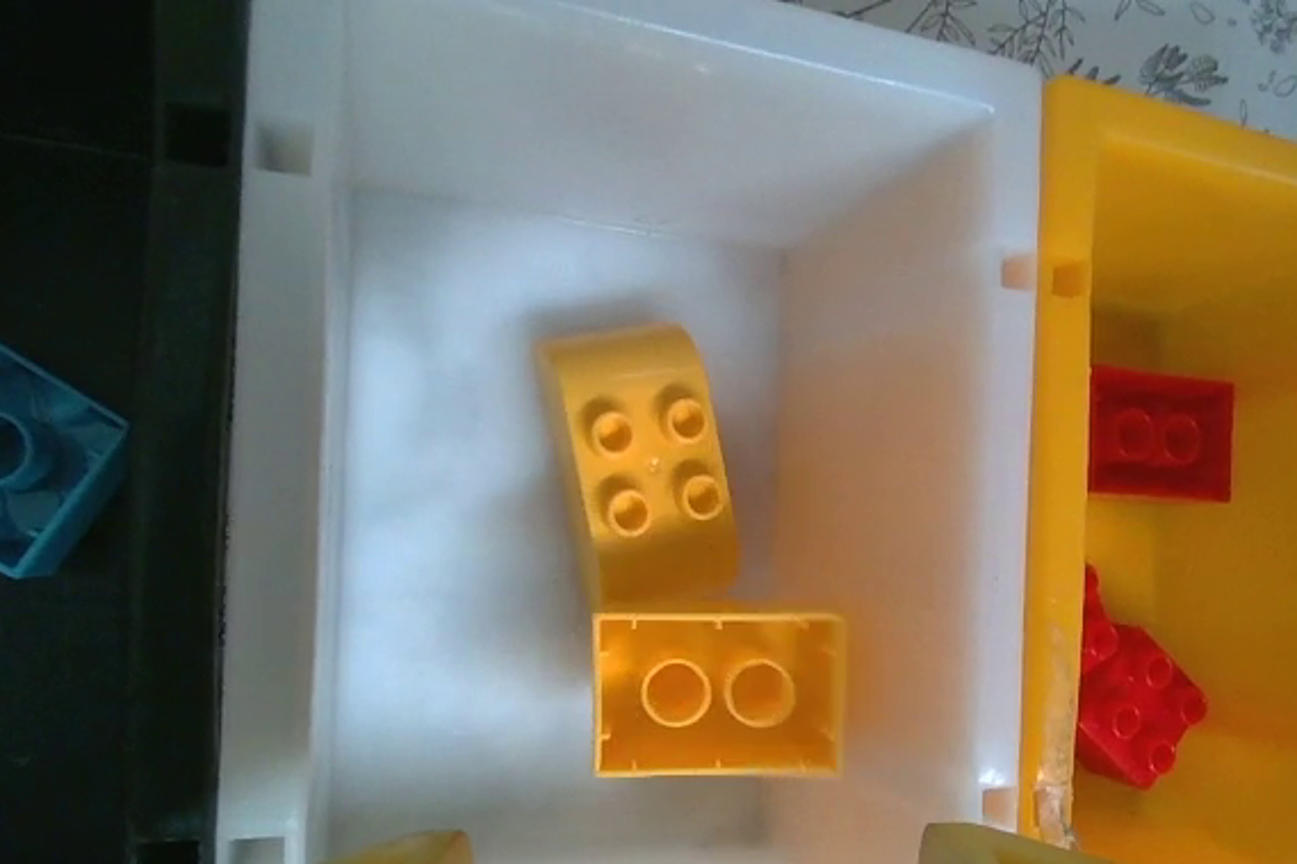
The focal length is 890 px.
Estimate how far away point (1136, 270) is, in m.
0.21
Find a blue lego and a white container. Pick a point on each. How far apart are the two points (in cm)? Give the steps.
Blue lego: pixel (30, 450), depth ≈ 15.0 cm
White container: pixel (486, 174), depth ≈ 17.7 cm
Gap in the image plane ≈ 9.2 cm
Depth gap = 17.7 - 15.0 = 2.7 cm
Straight-line distance = sqrt(gap in the image plane^2 + depth gap^2) = sqrt(9.2^2 + 2.7^2) = 9.6 cm
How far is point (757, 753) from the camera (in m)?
0.17
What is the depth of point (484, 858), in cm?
19.3
